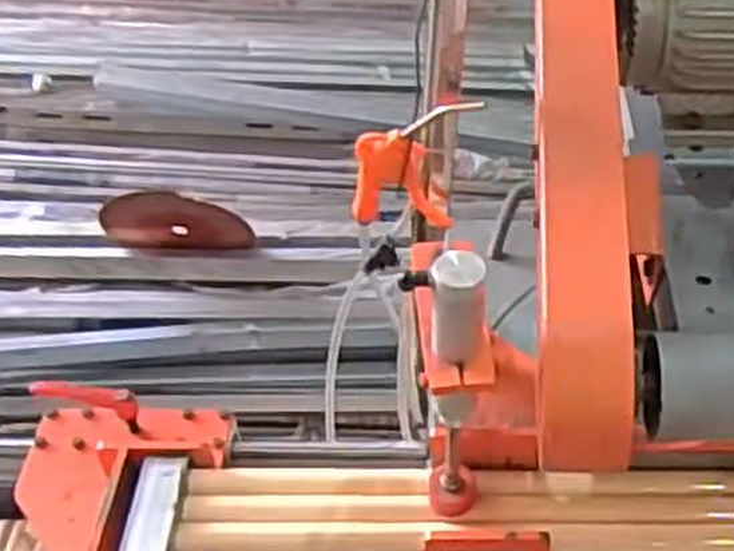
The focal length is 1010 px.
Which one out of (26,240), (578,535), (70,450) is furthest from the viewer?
(26,240)

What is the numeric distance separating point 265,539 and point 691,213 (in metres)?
0.478

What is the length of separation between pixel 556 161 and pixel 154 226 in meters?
1.396

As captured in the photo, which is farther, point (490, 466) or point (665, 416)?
point (490, 466)

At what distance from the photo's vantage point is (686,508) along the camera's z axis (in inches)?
34.53

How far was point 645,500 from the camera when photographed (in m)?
0.883

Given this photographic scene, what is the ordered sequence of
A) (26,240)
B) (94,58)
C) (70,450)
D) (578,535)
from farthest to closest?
(94,58)
(26,240)
(70,450)
(578,535)

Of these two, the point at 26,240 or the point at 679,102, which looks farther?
the point at 26,240

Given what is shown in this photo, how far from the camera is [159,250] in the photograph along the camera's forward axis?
2.056 meters

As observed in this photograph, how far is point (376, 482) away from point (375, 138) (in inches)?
12.13

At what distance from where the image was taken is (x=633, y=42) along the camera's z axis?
890mm

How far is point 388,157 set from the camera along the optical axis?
85.9cm

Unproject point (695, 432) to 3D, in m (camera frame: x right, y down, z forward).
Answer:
(0.241, 0.115, 0.714)

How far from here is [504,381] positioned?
1.018 meters

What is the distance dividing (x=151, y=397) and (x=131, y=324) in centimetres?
16.9

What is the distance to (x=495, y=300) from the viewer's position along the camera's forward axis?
1.158m

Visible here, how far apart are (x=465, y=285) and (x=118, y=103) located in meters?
1.873

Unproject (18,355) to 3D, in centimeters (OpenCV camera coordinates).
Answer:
(-65.1, 15.4, 204.4)

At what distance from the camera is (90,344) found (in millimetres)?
2026

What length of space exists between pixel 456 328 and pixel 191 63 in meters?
1.910

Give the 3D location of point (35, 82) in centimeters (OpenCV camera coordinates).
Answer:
(-76.8, -45.4, 255.6)

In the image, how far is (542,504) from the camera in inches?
34.80
